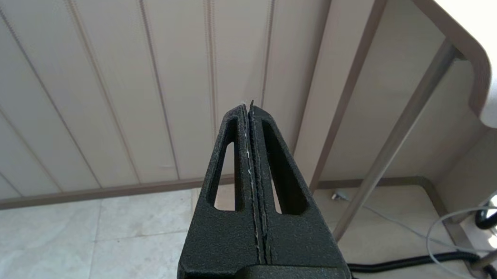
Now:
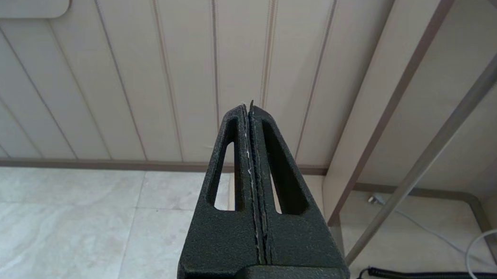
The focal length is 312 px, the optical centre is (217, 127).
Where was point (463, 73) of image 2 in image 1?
[404, 67]
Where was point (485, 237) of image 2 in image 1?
[443, 220]
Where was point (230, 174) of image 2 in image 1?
[193, 190]
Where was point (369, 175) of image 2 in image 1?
[329, 171]
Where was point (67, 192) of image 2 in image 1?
[15, 236]
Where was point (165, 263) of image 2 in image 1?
out of view
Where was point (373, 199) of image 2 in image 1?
[336, 196]
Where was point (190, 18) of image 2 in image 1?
[122, 38]
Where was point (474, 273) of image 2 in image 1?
[434, 255]
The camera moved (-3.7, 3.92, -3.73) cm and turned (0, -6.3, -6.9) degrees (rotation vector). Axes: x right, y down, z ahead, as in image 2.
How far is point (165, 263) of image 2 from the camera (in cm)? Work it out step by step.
Same point in image 1: out of view, so can't triangulate
Estimated depth ≈ 84.8 cm
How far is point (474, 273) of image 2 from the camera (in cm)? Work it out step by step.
Same point in image 1: (434, 255)
Lens distortion: small
With the camera's turn undone = (434, 255) rotated by (0, 6.3, 6.9) degrees = (470, 296)
Shift in y = 296 - 273 = 23 px
Pixels from centre = 296 - 127 = 169 px
Depth = (focal length * move down - pixels from centre * move ahead) / shift = (312 * 3.92 - 169 * (-3.73)) / 23 = (1223.04 - (-630.37)) / 23 = 1853.41 / 23 = 80.6 cm
